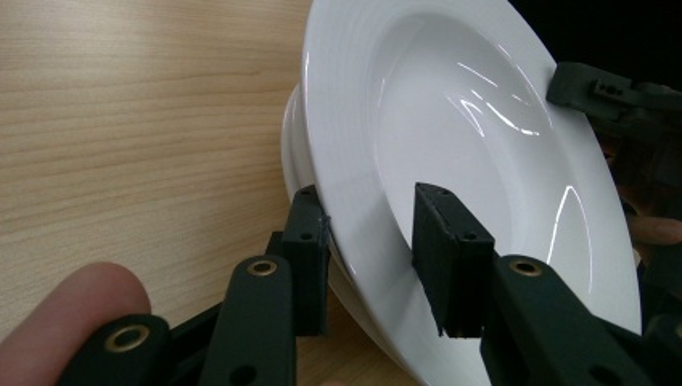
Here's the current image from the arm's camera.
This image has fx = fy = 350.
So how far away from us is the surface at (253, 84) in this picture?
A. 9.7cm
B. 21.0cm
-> B
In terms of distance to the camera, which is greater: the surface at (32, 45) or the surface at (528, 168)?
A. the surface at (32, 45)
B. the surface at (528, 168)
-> B
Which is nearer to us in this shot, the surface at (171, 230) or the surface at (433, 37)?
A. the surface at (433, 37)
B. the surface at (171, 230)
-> B
